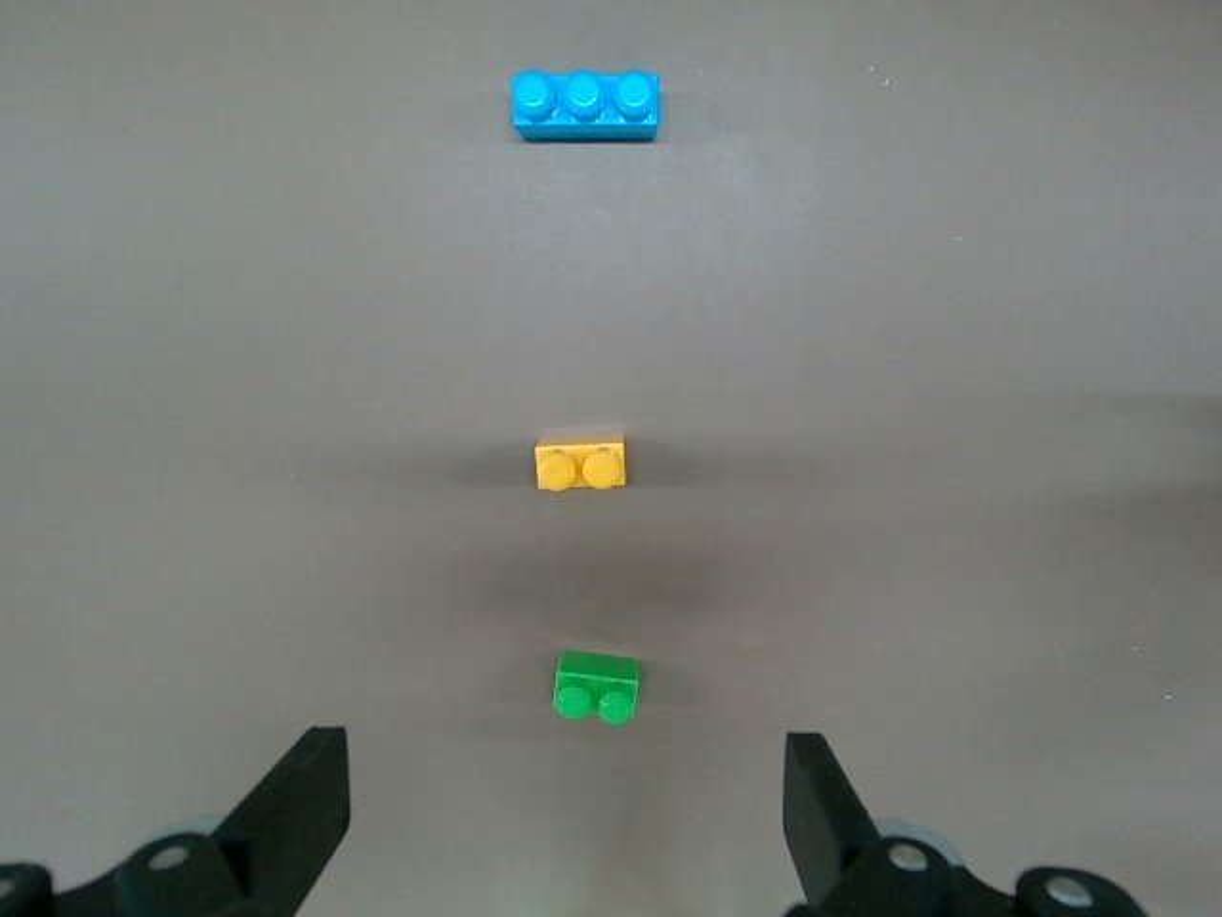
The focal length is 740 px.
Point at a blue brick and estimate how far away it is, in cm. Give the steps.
Location: (583, 104)
Opposite edges: (512, 105), (659, 105)
Size in the image = 659 - 512 = 147 px
Physical size ≈ 9.2 cm
Depth = focal length · physical size / size in the image = 740 · 9.2 / 147 = 46.3 cm
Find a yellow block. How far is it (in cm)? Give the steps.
Location: (566, 463)
Opposite edges: (537, 464), (625, 462)
Size in the image = √((625 - 537)² + (464 - 462)²) = 88 px
Physical size ≈ 6.0 cm
Depth = focal length · physical size / size in the image = 740 · 6.0 / 88 = 50.5 cm
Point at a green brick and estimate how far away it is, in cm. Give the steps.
Location: (600, 682)
Opposite edges: (557, 681), (636, 693)
Size in the image = √((636 - 557)² + (693 - 681)²) = 80 px
Physical size ≈ 6.0 cm
Depth = focal length · physical size / size in the image = 740 · 6.0 / 80 = 55.5 cm
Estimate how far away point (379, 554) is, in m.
0.57
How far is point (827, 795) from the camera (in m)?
0.12
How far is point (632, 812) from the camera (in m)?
0.62
